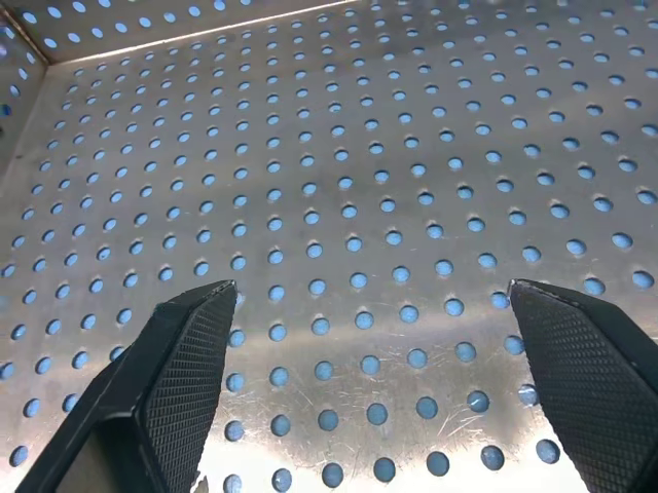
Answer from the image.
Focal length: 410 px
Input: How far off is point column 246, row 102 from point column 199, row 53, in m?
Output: 0.062
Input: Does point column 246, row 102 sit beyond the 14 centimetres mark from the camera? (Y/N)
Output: Y.
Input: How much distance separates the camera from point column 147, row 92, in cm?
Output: 25.0
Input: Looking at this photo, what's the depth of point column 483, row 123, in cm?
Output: 19.4
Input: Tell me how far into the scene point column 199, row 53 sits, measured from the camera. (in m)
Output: 0.262
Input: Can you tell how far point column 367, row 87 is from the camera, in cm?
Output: 21.9
